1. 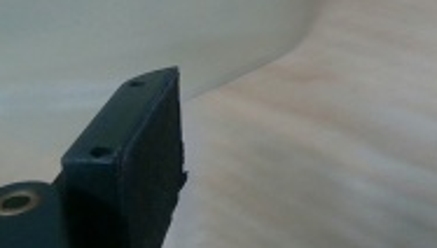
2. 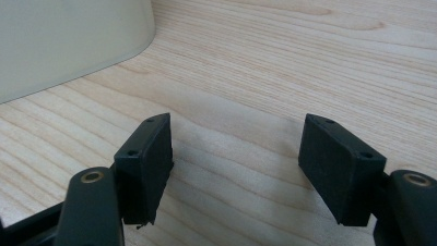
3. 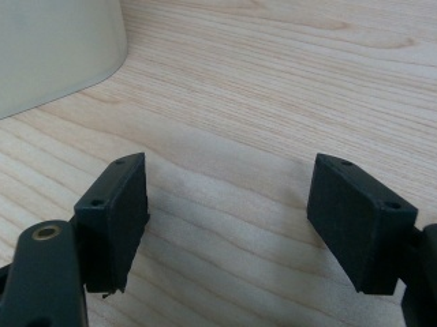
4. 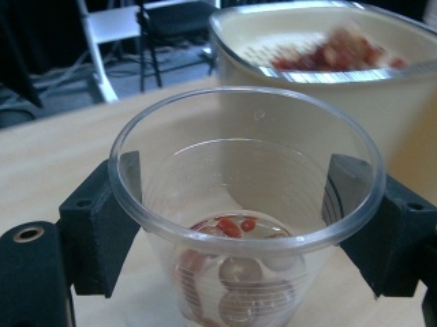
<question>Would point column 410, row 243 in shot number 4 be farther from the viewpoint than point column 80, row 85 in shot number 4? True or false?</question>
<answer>false</answer>
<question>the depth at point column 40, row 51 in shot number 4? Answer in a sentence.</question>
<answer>The distance from the camera to point column 40, row 51 in shot number 4 is 177.4 cm.</answer>
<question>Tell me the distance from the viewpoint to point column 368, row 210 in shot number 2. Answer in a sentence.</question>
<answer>The depth of point column 368, row 210 in shot number 2 is 6.9 cm.</answer>
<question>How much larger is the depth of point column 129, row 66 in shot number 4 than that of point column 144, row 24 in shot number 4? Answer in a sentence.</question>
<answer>Relative to point column 144, row 24 in shot number 4, point column 129, row 66 in shot number 4 is further back by 76.7 cm.</answer>
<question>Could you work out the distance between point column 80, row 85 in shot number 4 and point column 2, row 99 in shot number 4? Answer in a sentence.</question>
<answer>The segment joining point column 80, row 85 in shot number 4 and point column 2, row 99 in shot number 4 has a length of 43.0 cm.</answer>
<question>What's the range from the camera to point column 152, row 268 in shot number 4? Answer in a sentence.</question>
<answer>The range from the camera to point column 152, row 268 in shot number 4 is 21.3 cm.</answer>
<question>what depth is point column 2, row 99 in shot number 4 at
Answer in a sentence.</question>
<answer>Measured from the camera, point column 2, row 99 in shot number 4 is 162.2 cm away.</answer>
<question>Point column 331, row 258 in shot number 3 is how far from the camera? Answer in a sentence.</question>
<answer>Relative to the camera, point column 331, row 258 in shot number 3 sits at a depth of 10.3 cm.</answer>
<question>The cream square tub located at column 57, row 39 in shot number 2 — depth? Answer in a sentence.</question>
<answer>The depth at the cream square tub located at column 57, row 39 in shot number 2 is 10.9 cm.</answer>
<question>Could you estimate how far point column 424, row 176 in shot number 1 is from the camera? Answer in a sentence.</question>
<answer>From where the picture was taken, point column 424, row 176 in shot number 1 is about 17.0 cm away.</answer>
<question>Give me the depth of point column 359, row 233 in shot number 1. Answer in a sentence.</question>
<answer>Point column 359, row 233 in shot number 1 has a depth from the camera of 16.7 cm.</answer>
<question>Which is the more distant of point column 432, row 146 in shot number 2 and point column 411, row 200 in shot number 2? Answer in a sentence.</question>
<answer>Of point column 432, row 146 in shot number 2 and point column 411, row 200 in shot number 2, the more distant from the viewpoint is point column 432, row 146 in shot number 2.</answer>
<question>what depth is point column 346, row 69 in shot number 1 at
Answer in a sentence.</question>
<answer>Point column 346, row 69 in shot number 1 is at a depth of 19.8 cm.</answer>
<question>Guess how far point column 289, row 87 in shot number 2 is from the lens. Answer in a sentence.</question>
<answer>The range from the camera to point column 289, row 87 in shot number 2 is 13.0 cm.</answer>
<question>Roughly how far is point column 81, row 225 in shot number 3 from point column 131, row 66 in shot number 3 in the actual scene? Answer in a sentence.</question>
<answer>The distance separating point column 81, row 225 in shot number 3 and point column 131, row 66 in shot number 3 is roughly 10.3 cm.</answer>
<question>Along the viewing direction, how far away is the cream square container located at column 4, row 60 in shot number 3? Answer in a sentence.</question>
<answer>The estimated depth of the cream square container located at column 4, row 60 in shot number 3 from the camera is 10.6 cm.</answer>
